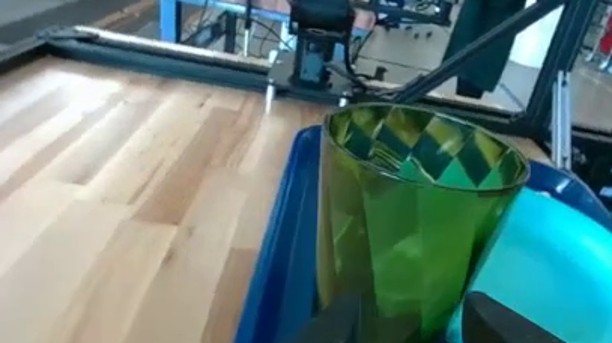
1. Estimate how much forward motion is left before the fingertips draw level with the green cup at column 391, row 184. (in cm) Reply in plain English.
The approach depth from the fingertips to the green cup at column 391, row 184 is about 8.0 cm.
